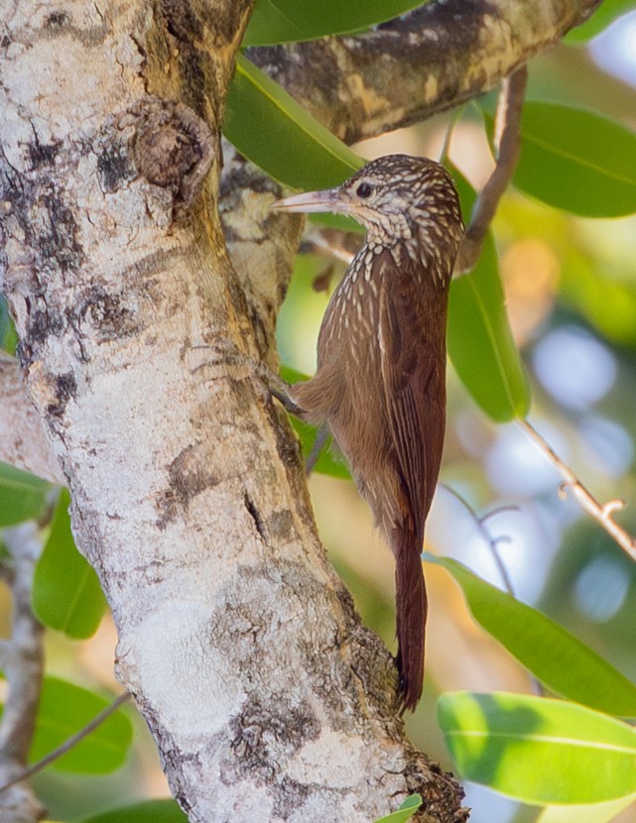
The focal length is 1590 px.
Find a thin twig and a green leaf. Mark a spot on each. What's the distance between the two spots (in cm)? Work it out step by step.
Thin twig: pixel (495, 556), depth ≈ 61.6 cm
Green leaf: pixel (485, 333), depth ≈ 62.8 cm
Difference in the image plane ≈ 8.7 cm
Depth difference = 62.8 - 61.6 = 1.2 cm
Total distance = √(difference in the image plane² + depth difference²) = √(8.7² + 1.2²) = 8.8 cm
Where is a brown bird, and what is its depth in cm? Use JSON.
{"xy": [389, 361], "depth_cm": 55.2}
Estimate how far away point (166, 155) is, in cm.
42.8
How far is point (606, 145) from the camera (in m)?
0.631
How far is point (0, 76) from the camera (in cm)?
43.3
